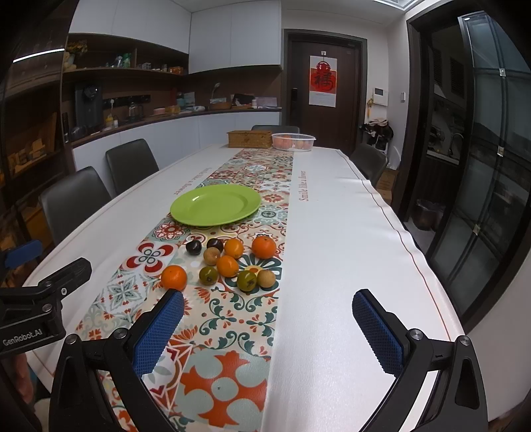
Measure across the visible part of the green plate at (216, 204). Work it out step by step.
True size ≈ 22.0 cm
Edges: (169, 210), (261, 199)
Size in pixels = √((261 - 169)² + (210 - 199)²) = 93 px
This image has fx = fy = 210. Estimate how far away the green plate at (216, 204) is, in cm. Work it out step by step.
Depth = focal length × true size / size in pixels = 210 × 22.0 / 93 = 49.7 cm
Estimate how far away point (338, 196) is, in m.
0.56
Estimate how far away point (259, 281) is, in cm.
27.8
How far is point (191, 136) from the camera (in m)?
1.85
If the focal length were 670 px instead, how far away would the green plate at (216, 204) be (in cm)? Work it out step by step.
Depth = focal length × true size / size in pixels = 670 × 22.0 / 93 = 158.5 cm
